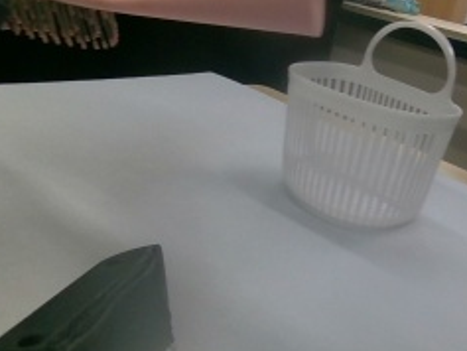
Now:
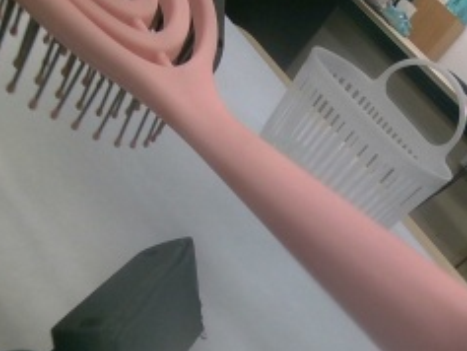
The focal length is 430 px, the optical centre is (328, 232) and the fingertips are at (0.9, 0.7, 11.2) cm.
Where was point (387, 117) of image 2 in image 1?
[385, 91]
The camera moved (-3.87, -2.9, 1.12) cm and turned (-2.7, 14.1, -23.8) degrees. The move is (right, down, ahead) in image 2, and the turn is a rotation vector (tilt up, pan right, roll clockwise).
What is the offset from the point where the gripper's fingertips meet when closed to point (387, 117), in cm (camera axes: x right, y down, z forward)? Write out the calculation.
Match in image 1: (385, 91)
Lens distortion: small
Corrected for the turn = (385, 91) rotated by (2.7, -14.1, 23.8) degrees = (338, 85)
Disparity in x = 338 − 387 = -49 px
Pixels from centre = 338 − 328 = 10 px
Depth = (focal length × move right − pixels from centre × move ahead) / disparity = (430 × (-3.87) − 10 × 1.12) / (-49) = (-1664.1 − 11.2) / (-49) = -1675.3 / (-49) = 34.2 cm
Right of the camera = (x − centre x) × depth / focal length = (387 − 328) × 34.2 / 430 = 4.7 cm
Down from the camera = (y − centre y) × depth / focal length = (117 − 232) × 34.2 / 430 = -9.1 cm
From the fingertips = (right, down, depth) − fingertips = (4.7, -9.1, 34.2) − (0.9, 0.7, 11.2) = (3.8, -9.8, 23.0) cm
Would the fingertips close on that exact spot? no
